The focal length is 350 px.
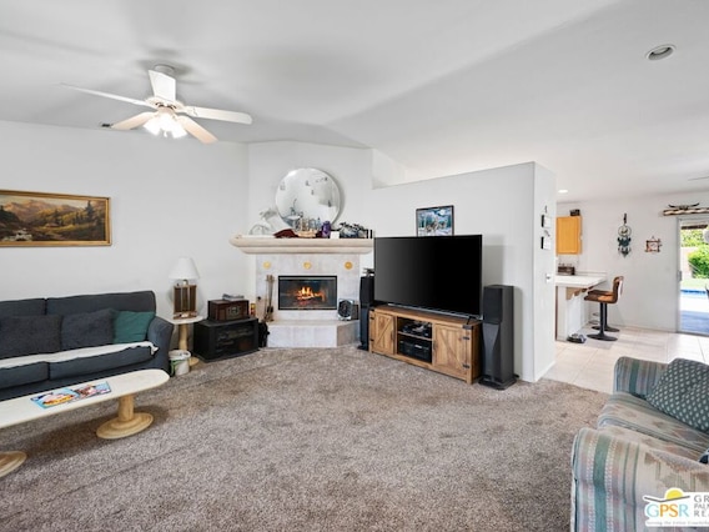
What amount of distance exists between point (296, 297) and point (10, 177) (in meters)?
3.27

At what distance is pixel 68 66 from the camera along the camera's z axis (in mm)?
2588

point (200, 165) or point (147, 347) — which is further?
point (200, 165)

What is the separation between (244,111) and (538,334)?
374 centimetres

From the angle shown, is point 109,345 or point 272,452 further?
point 109,345

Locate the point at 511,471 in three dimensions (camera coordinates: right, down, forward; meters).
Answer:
(0.94, 1.23, 2.10)

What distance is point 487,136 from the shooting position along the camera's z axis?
394cm

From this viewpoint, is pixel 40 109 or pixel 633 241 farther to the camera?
pixel 633 241

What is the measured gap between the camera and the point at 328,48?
234cm

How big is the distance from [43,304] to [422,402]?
3773 mm

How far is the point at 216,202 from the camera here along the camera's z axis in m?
4.74

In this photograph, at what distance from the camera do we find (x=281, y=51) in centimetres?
239

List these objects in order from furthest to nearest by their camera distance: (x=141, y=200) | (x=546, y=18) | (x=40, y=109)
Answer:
1. (x=141, y=200)
2. (x=40, y=109)
3. (x=546, y=18)

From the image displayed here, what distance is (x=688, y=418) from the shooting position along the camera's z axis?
1.81m

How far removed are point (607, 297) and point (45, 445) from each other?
22.8ft

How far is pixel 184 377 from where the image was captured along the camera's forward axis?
3.70 meters

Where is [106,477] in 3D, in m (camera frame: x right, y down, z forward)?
(-1.46, 1.25, 2.10)

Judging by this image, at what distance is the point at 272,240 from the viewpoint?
4649mm

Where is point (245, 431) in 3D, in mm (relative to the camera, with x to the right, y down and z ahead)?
(-802, 1217, 2601)

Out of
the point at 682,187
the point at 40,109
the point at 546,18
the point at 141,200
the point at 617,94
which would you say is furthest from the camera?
the point at 682,187

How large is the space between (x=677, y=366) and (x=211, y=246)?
15.5ft

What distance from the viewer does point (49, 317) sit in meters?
3.34

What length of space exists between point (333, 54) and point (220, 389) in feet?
9.94
